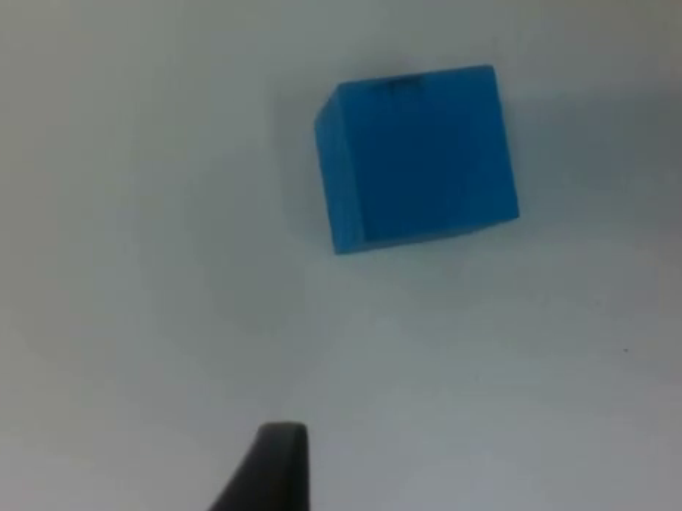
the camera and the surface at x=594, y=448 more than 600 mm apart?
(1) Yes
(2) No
2
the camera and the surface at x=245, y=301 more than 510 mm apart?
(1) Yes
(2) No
2
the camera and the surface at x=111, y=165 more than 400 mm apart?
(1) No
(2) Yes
1
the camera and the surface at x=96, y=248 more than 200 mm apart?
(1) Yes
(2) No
1
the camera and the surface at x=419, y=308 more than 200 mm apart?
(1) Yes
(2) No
1
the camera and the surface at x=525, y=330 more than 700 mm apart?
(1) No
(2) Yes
1
